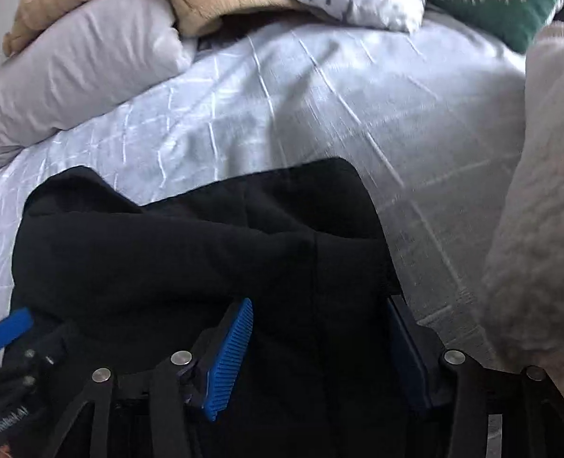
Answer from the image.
Can you tell how far the surface at (288, 268) is from the camera?
Answer:
5.2 inches
Which is at a greater distance from the camera, the surface at (200, 129) or the surface at (263, 395)?
Answer:
the surface at (200, 129)
the depth at the surface at (295, 265)?
Answer:
5.2 inches
